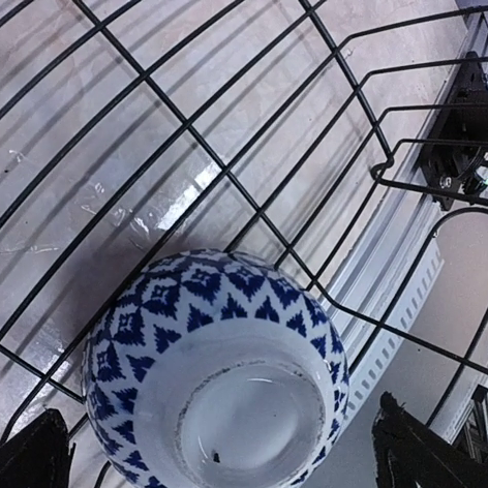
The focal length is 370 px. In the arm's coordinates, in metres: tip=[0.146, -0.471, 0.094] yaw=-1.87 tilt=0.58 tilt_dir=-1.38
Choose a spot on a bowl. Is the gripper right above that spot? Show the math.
Bowl: pixel (217, 383)
Going straight down, the gripper lands at: (213, 423)
Error right in the picture ≈ 0.004 m
Error up in the picture ≈ 0.012 m
Picture right, in the arm's axes = (cos(yaw), sin(yaw)) = (cos(-1.87), sin(-1.87)) = (-0.295, -0.956)
Picture up, in the arm's axes = (-sin(yaw), cos(yaw)) = (0.956, -0.295)
Move = error right × picture right + error up × picture up = 0.004 × (-0.295, -0.956) + 0.012 × (0.956, -0.295) = (0.010, -0.007) m
New position = tip + move = (0.146, -0.471) + (0.010, -0.007) = (0.156, -0.478) m
Distance to move = √(0.010² + (-0.007)²) = 0.012 m
Lined up (within 0.02 m)? 0.012 < 0.02, so yes
